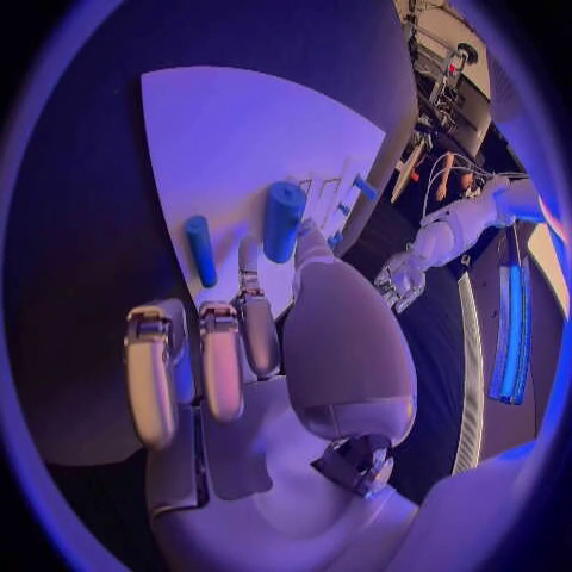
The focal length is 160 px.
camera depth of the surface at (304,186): 5.6 inches.
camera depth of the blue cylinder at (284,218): 5.0 inches.
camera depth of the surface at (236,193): 4.3 inches.
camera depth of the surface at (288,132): 4.2 inches.
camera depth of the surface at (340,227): 13.4 inches.
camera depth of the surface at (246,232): 5.6 inches.
